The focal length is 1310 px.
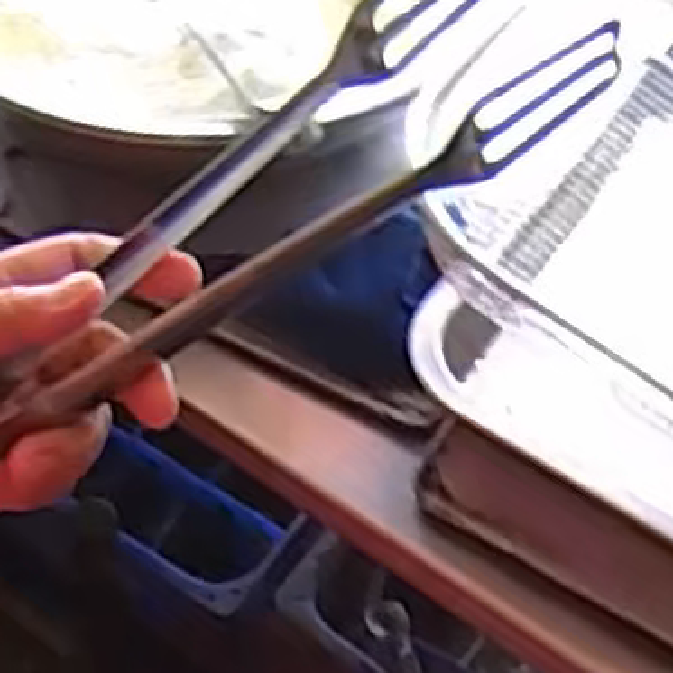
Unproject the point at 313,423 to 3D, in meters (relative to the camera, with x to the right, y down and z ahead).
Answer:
(-0.011, 0.039, 0.595)

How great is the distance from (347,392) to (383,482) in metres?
0.043

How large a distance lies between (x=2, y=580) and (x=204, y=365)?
0.687 meters

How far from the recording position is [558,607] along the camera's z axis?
0.559 metres

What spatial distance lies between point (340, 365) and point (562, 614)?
14.1cm

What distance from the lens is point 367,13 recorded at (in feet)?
1.316

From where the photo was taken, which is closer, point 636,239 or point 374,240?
point 374,240

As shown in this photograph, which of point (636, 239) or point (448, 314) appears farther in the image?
point (636, 239)

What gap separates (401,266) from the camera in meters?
0.582

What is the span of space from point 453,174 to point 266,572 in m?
0.485

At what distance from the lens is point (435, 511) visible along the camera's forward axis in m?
0.564

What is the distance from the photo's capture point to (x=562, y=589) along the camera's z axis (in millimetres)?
558

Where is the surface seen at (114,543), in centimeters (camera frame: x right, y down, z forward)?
(-13.8, 12.9, 80.9)

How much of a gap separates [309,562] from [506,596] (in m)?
0.264

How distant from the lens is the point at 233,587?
0.819 metres

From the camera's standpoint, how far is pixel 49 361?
386mm

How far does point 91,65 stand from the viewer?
62.2 centimetres

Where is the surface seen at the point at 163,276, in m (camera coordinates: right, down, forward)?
(-0.053, -0.018, 0.396)

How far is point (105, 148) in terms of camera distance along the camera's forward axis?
2.118 feet

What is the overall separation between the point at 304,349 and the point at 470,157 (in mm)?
220
